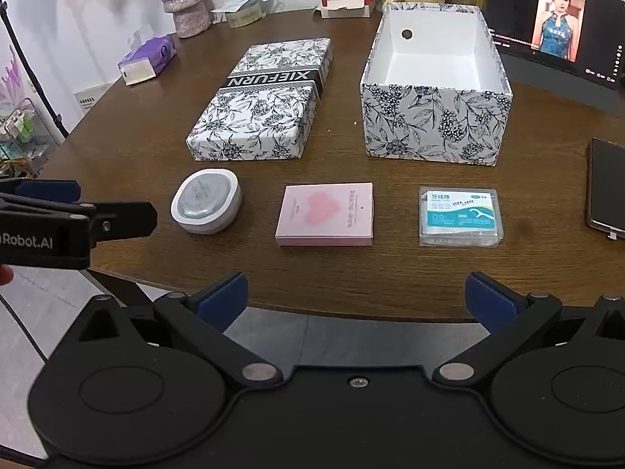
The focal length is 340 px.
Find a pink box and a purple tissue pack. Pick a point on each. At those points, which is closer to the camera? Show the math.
Pink box: at (317, 214), depth ~ 33.0 cm
Purple tissue pack: at (141, 64), depth ~ 61.5 cm
Compare the depths: 33.0 < 61.5
Answer: pink box
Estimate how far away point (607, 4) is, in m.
0.41
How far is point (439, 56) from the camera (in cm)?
54.5
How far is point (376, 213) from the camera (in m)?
0.35
